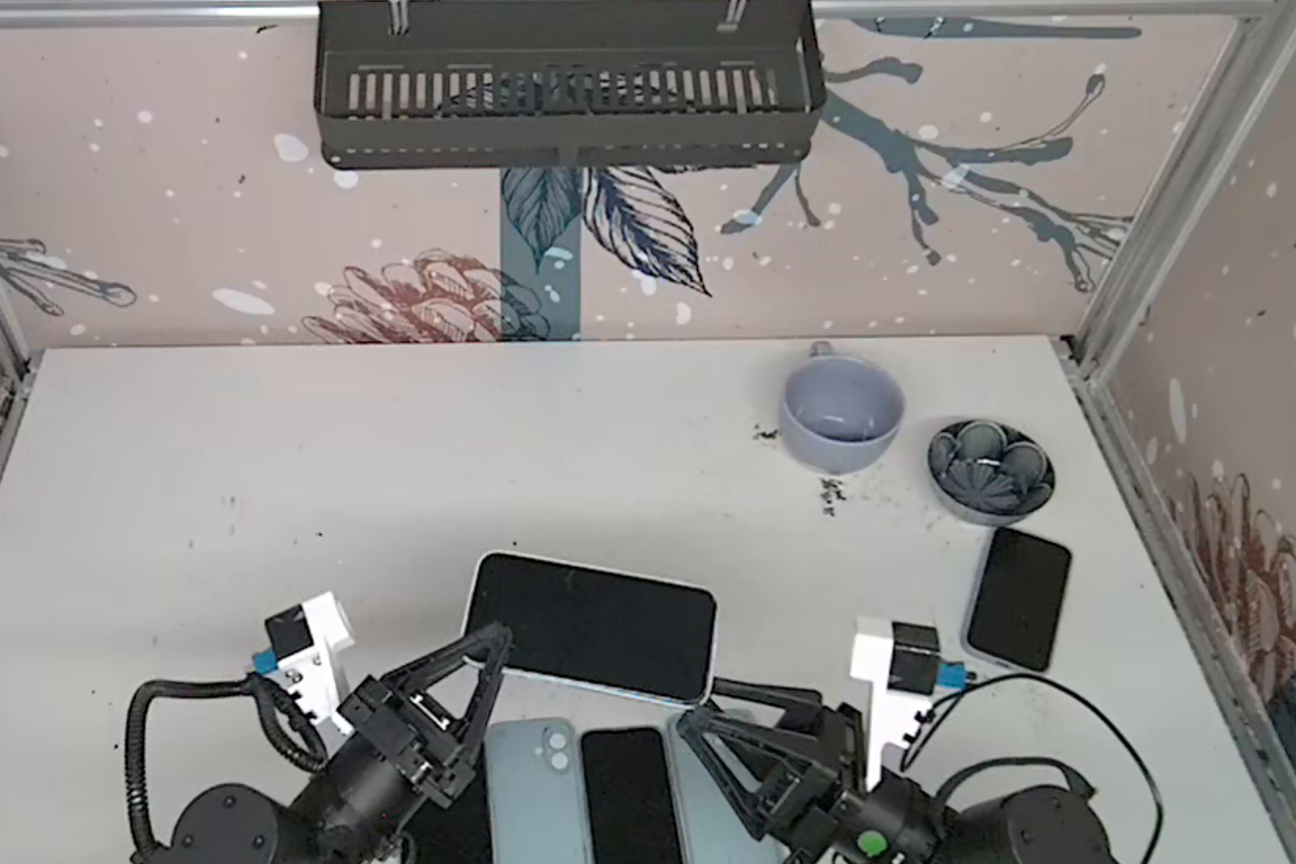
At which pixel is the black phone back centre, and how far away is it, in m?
(637, 853), 0.884 m
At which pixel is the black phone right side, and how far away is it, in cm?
(1018, 614), 101.7 cm
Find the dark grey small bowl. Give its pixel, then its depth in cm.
(986, 470), 111.7 cm
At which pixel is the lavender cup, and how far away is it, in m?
(841, 414), 1.146 m
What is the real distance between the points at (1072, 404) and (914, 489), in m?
0.236
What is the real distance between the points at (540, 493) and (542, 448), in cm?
5.8
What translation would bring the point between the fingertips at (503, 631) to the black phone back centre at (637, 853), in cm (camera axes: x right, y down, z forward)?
10.6, 20.4, 19.6
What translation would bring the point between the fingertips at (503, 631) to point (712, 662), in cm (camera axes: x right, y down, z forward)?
12.3, 1.5, -2.0
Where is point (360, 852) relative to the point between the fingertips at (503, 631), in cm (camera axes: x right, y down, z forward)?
-8.0, 11.4, -5.5
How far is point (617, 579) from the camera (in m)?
0.699
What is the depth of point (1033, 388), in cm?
121.6
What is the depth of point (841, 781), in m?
0.633
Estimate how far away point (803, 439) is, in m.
1.085
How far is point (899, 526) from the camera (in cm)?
110.3
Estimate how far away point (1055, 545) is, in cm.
107.0
